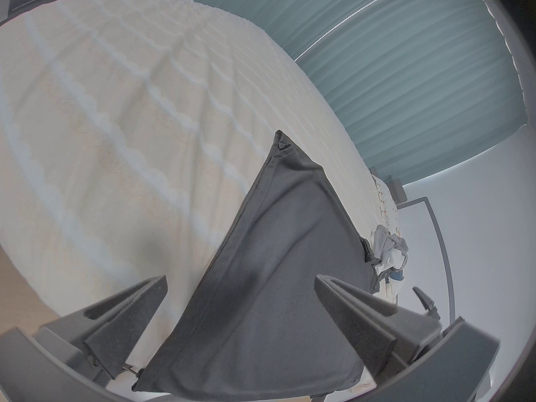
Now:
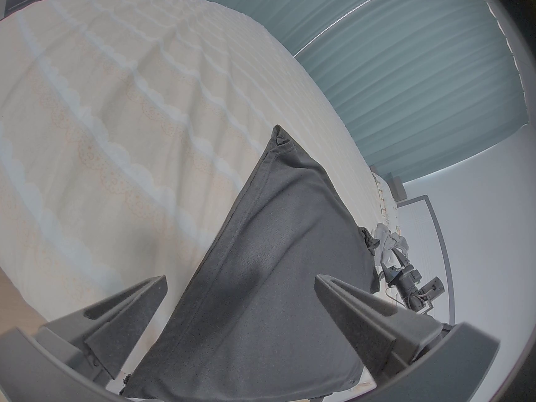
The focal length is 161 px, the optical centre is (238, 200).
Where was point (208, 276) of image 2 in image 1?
[219, 272]
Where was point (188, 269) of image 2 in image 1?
[200, 266]
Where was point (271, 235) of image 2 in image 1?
[275, 235]
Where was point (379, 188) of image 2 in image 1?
[378, 191]
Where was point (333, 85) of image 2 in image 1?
[334, 88]
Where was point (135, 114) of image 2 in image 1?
[149, 121]
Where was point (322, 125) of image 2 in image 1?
[322, 129]
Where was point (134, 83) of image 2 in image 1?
[147, 91]
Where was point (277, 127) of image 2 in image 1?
[279, 132]
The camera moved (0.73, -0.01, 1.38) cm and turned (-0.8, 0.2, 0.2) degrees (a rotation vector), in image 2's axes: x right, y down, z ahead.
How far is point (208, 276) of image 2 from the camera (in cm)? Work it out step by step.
Match in image 1: (219, 272)
Lens distortion: too large to triangulate
Depth ≈ 12.4 cm
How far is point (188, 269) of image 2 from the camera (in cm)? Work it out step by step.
Match in image 1: (200, 266)
Lens distortion: too large to triangulate
Depth ≈ 12.2 cm
